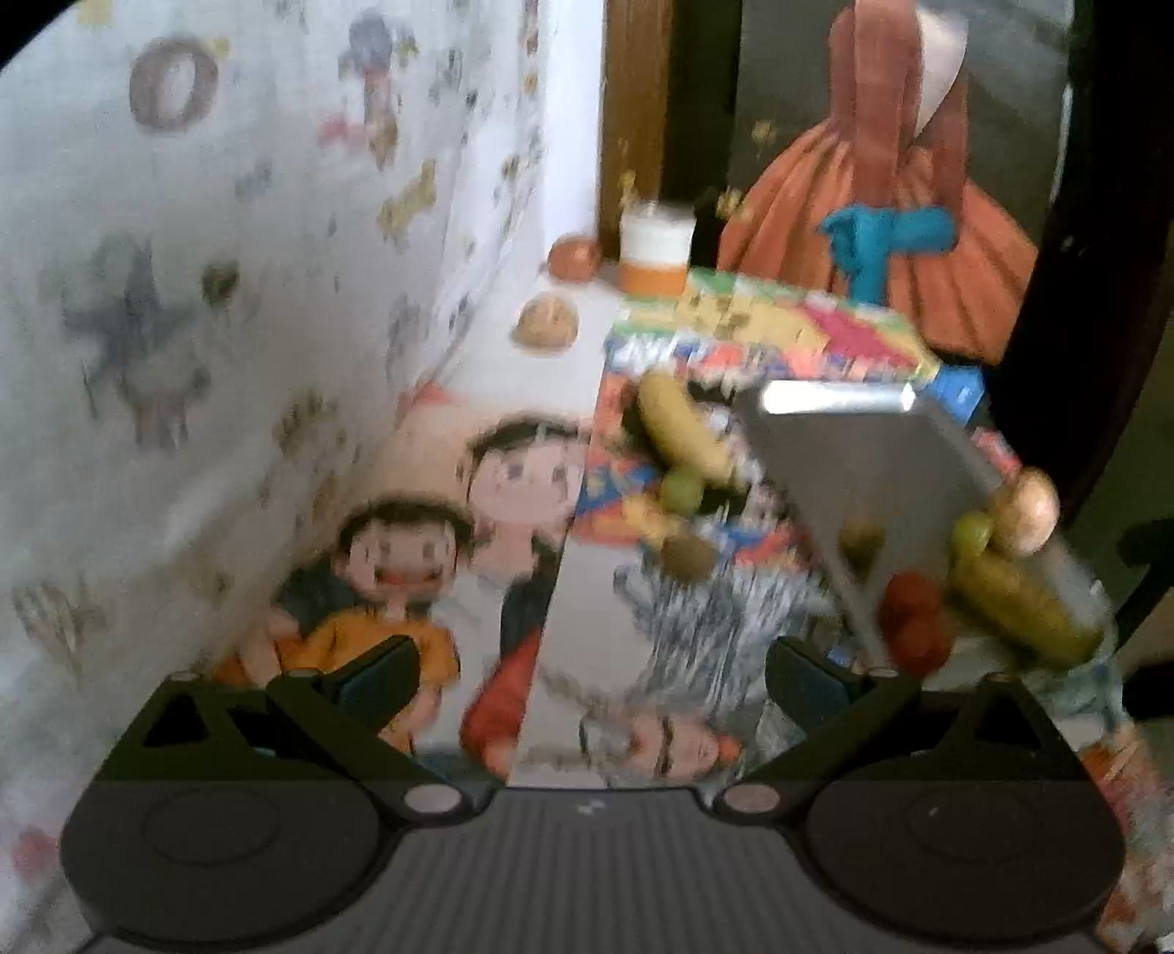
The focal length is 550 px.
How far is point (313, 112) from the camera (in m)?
0.156
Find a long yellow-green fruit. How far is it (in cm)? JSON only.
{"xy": [670, 415], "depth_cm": 33.8}
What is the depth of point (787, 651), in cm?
12.0
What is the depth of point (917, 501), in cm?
32.6
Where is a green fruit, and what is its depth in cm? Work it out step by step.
Location: (682, 488)
Edge pixels: (676, 514), (687, 469)
Span in the image = √((687 - 676)² + (514 - 469)²) = 46 px
True span ≈ 2.6 cm
Distance = focal length × true span / span in the image = 550 × 2.6 / 46 = 31.1 cm
